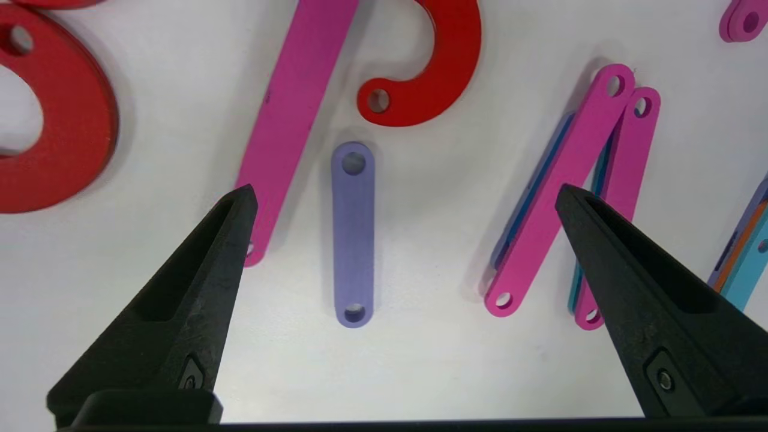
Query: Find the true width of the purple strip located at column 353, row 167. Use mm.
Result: about 18 mm
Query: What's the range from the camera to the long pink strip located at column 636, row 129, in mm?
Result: about 182 mm
